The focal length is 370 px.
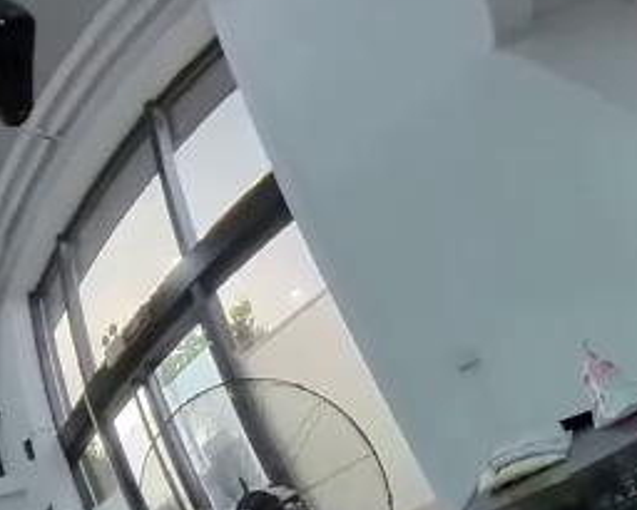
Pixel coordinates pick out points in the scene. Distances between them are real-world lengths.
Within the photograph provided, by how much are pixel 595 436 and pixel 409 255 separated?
104.2 centimetres

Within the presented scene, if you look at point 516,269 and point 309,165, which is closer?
point 516,269

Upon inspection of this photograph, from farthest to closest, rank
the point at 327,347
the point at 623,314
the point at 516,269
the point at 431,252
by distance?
the point at 327,347, the point at 431,252, the point at 516,269, the point at 623,314

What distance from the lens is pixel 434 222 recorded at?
4.914 ft

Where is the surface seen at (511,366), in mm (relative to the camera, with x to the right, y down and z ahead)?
(659, 364, 1164)

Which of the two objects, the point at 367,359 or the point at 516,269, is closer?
the point at 516,269

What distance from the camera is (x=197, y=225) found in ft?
9.22

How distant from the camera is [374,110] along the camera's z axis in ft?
5.99

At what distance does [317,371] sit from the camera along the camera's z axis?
2.02m

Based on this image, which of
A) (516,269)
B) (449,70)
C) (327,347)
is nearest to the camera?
(516,269)

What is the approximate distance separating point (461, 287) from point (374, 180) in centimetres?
61.9

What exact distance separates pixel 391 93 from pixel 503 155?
0.63 m

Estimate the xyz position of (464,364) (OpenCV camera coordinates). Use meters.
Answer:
(0.512, 0.379, 1.266)

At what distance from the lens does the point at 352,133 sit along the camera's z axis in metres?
1.85

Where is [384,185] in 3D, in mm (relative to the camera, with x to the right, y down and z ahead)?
(262, -298, 1673)

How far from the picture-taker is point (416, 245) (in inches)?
59.44

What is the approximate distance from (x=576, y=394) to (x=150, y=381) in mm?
2752

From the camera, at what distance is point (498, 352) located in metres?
1.21

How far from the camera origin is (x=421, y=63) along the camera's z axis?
1.79 metres

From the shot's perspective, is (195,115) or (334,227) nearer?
(334,227)

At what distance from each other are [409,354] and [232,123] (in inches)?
87.41

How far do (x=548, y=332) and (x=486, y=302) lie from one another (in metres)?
0.26

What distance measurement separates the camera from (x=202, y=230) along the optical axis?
108.79 inches
